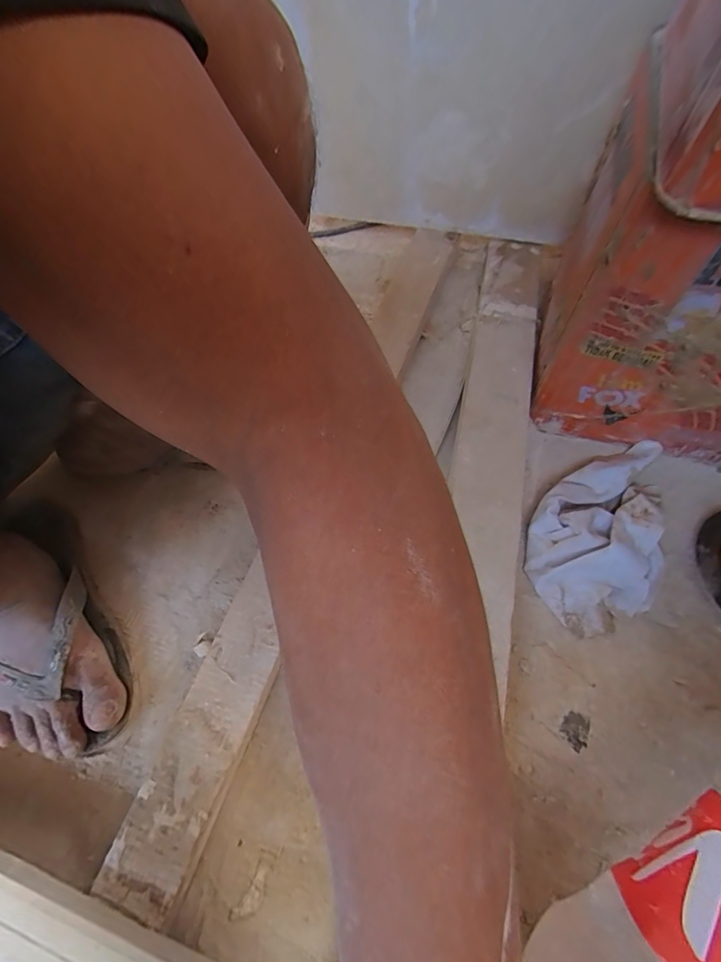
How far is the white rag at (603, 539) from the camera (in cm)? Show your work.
Edges: (594, 459), (594, 636)
Real size ≈ 17.1 cm
Size in pixels = 636 - 459 = 177 px
Focal length ≈ 420 px
Depth = focal length * real size / size in pixels = 420 * 17.1 / 177 = 40.6 cm
